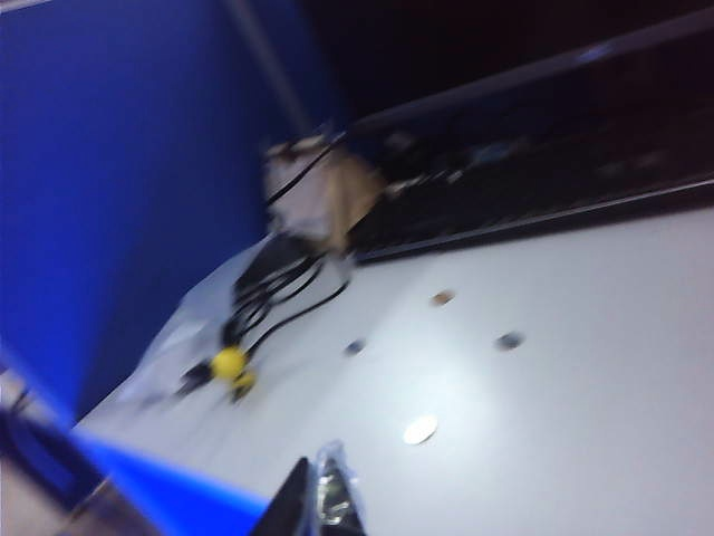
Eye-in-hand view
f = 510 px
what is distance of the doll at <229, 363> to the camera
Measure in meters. 0.481 meters
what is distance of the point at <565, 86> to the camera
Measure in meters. 0.580 meters
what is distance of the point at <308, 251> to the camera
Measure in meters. 0.718 meters
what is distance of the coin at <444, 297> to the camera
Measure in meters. 0.493 meters
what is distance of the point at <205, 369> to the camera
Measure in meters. 0.551 meters
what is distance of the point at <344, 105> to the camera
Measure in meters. 0.671 meters
